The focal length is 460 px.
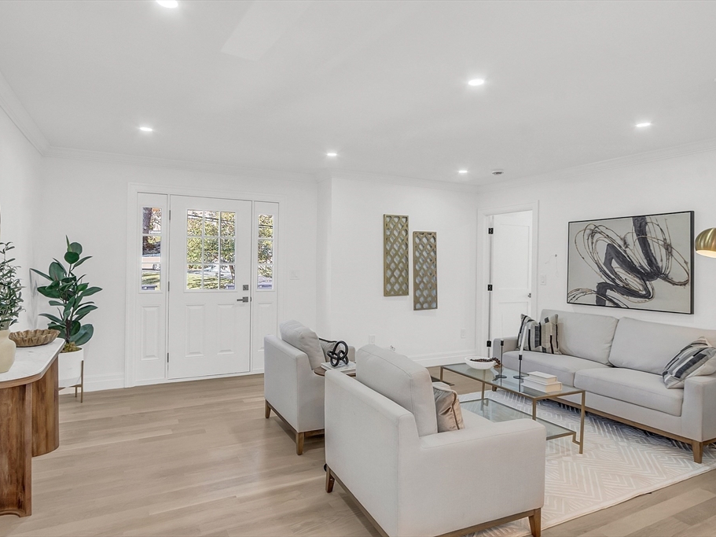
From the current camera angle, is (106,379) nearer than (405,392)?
No

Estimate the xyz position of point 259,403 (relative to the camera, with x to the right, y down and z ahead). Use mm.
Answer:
(-914, 1256, 4300)

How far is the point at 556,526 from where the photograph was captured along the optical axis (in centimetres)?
237

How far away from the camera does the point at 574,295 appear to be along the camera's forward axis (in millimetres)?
4960

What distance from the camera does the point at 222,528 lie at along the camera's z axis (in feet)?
7.50

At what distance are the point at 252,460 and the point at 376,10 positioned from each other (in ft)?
8.97

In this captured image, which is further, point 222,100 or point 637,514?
point 222,100

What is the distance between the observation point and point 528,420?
89.5 inches

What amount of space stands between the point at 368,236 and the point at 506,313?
2.28m

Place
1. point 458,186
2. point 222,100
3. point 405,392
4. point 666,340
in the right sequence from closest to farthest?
point 405,392, point 222,100, point 666,340, point 458,186

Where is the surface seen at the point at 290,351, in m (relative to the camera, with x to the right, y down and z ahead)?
(-0.49, 0.59, 3.33)

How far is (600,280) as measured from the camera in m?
4.72

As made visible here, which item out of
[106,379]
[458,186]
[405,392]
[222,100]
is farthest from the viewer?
[458,186]

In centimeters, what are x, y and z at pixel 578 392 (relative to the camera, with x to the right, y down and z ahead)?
(156, 88, 331)

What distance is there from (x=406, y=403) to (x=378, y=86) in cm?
188

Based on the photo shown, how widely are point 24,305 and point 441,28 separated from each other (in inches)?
157

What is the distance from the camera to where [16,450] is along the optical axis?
7.73ft

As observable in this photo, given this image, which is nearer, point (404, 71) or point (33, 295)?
point (404, 71)

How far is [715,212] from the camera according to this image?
154 inches

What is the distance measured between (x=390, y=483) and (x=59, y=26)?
8.44 ft

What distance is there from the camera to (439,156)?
4.64 m

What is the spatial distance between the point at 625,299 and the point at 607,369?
87 cm

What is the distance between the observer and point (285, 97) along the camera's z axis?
3032mm
